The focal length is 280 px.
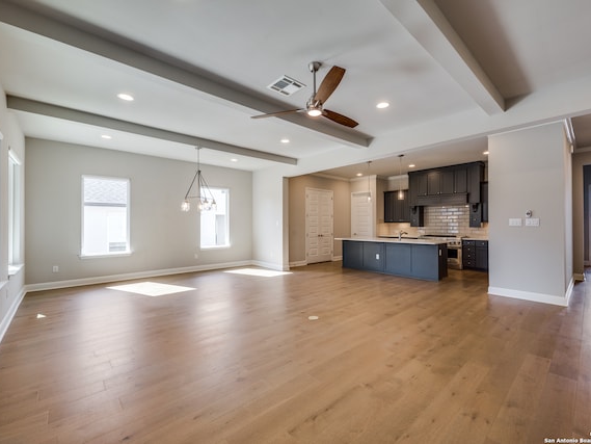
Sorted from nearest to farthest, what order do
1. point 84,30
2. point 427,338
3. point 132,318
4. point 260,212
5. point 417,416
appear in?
1. point 417,416
2. point 84,30
3. point 427,338
4. point 132,318
5. point 260,212

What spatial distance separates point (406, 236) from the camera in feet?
28.7

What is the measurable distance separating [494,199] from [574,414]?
3634 mm

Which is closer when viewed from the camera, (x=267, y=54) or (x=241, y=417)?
(x=241, y=417)

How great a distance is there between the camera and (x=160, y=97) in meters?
3.68

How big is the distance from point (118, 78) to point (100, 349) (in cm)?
291

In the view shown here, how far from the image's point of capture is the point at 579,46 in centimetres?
257

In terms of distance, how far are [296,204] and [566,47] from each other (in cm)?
645

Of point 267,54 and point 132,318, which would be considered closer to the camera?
point 267,54

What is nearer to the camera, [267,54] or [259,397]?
[259,397]

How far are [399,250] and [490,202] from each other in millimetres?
2299

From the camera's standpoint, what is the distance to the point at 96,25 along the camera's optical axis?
237 cm

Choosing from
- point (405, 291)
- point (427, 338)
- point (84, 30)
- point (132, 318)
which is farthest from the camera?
point (405, 291)

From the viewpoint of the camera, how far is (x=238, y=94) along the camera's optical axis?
11.4 feet

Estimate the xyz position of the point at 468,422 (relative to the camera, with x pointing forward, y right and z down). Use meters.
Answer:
(1.77, 1.10, 1.27)

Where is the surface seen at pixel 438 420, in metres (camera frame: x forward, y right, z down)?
(1.80, 0.92, 1.27)

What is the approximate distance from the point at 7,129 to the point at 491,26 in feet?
18.7

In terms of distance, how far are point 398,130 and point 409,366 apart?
3.81 metres

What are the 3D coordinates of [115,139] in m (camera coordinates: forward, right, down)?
(5.47, -3.42, -1.57)

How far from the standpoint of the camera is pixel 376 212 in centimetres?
918

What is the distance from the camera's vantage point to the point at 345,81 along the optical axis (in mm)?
3216

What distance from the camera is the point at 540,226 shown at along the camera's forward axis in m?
4.25

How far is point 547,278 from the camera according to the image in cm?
420
